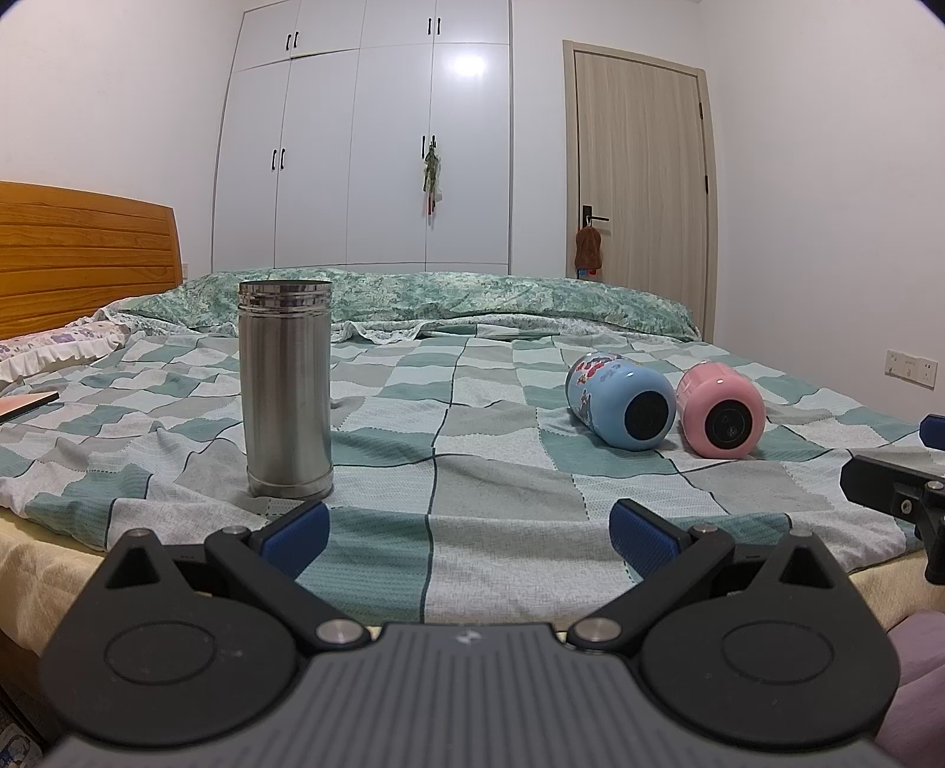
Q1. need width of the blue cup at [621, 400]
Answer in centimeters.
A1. 7.5 cm.

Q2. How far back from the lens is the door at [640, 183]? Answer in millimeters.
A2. 2138 mm.

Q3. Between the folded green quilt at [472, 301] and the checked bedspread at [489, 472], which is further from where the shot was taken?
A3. The folded green quilt.

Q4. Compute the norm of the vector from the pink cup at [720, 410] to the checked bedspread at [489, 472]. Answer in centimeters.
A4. 21.0 cm.

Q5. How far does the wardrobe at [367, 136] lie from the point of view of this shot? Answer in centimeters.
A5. 206.0 cm.

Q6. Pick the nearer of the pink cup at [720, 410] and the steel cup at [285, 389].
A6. The steel cup.

